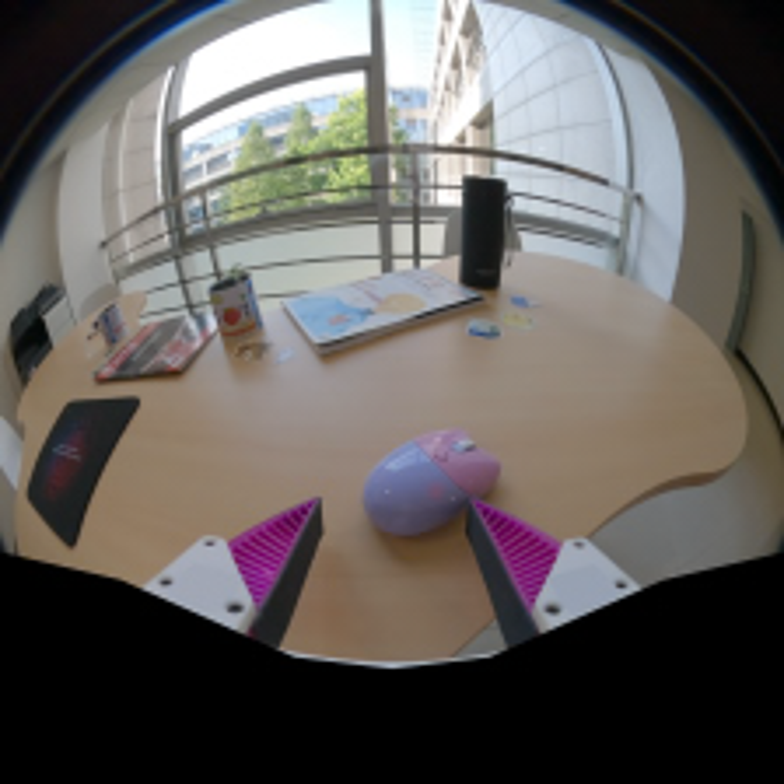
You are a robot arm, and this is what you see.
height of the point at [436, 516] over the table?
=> About 0.023 m.
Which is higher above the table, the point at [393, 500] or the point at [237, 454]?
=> The point at [393, 500].
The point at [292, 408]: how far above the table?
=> About 0.000 m.
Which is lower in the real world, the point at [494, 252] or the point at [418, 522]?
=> The point at [418, 522].
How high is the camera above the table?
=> About 0.197 m.
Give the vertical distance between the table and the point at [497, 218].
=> About 0.137 m.
